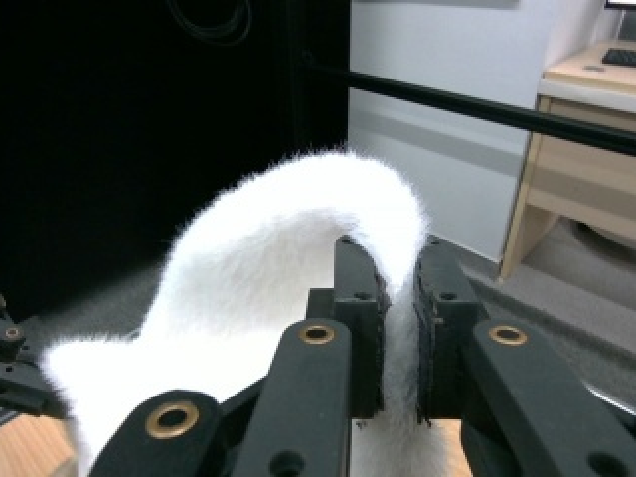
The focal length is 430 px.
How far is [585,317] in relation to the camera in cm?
134.1

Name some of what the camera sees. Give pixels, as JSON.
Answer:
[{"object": "beanie", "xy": [279, 269]}]

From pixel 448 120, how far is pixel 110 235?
116.2 centimetres

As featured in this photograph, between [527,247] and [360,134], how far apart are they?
780mm

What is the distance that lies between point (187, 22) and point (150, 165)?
1.482 feet

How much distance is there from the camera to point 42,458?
0.455 metres

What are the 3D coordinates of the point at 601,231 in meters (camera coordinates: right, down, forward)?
(1.100, -0.027, 1.588)

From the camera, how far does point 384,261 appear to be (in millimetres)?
97

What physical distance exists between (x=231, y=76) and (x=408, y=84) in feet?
2.124

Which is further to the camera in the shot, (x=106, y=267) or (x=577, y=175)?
(x=106, y=267)

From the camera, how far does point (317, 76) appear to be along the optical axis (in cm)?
131.7

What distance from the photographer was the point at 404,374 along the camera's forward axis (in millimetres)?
90

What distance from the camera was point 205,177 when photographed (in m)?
1.596

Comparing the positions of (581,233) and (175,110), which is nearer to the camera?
(175,110)

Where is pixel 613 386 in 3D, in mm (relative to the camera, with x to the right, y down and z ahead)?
(820, 412, 1132)

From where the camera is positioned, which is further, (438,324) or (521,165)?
(521,165)

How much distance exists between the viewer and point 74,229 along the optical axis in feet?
4.467

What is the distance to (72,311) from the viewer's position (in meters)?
1.477
